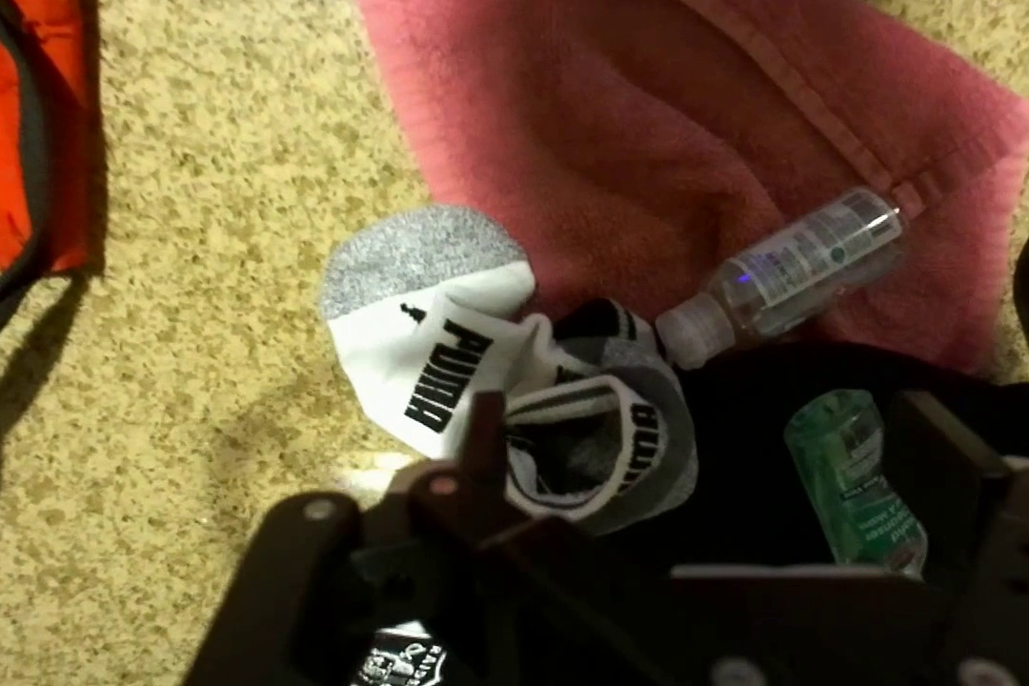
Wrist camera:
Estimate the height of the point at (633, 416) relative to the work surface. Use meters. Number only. 0.068
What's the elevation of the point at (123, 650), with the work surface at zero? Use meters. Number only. 0.000
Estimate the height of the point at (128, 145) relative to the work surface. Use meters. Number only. 0.000
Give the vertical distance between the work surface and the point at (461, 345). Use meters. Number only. 0.031
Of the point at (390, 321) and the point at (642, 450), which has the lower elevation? point at (390, 321)
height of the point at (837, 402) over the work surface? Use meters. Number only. 0.043
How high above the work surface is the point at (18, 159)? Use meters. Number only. 0.022
